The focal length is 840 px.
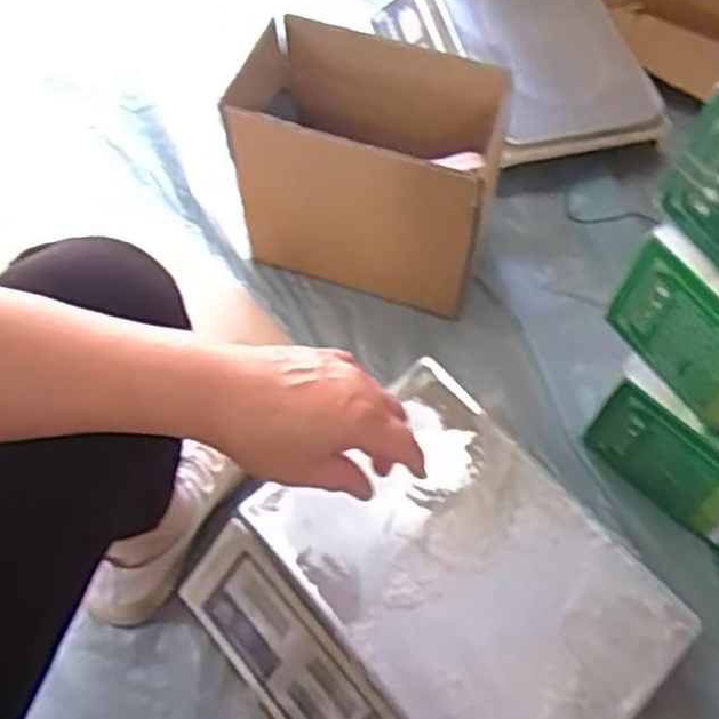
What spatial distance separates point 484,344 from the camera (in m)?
0.983

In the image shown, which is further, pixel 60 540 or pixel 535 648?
pixel 535 648

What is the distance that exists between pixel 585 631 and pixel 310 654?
0.231 m

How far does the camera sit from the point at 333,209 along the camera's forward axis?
0.875 meters

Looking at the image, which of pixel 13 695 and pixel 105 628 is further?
pixel 105 628

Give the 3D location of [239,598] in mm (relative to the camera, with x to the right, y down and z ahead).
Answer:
(-103, 206, 780)

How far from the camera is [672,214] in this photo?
26.65 inches

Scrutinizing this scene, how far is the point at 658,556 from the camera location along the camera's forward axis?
852 millimetres

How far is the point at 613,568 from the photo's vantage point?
2.400ft

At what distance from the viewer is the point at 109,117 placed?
1.129 metres

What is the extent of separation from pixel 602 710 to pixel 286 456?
0.398 m

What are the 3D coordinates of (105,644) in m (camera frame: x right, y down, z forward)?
(-0.227, 0.252, 0.814)

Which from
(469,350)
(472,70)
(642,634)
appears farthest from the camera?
(469,350)

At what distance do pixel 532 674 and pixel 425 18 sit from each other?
83.4 centimetres

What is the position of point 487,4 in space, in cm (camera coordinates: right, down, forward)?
(17.3, -47.8, 106.9)

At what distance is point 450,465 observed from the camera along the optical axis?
30.69 inches

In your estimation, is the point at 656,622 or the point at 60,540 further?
the point at 656,622

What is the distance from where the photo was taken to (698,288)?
2.206ft

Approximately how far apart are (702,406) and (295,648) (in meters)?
0.408

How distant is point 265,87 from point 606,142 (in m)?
0.441

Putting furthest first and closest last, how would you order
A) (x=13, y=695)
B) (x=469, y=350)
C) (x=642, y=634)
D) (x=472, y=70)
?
(x=469, y=350) → (x=472, y=70) → (x=642, y=634) → (x=13, y=695)

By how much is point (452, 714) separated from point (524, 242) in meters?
0.552

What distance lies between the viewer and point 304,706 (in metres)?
0.759
